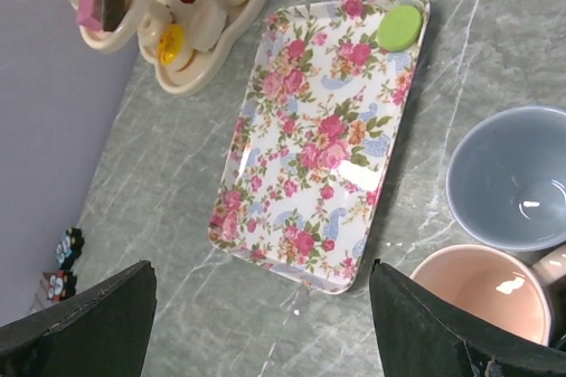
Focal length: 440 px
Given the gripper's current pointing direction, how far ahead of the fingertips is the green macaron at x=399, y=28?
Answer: Roughly 32.8 cm
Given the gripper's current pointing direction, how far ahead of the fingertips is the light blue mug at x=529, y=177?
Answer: Roughly 13.5 cm
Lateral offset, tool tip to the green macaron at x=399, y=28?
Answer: 12.0 cm right
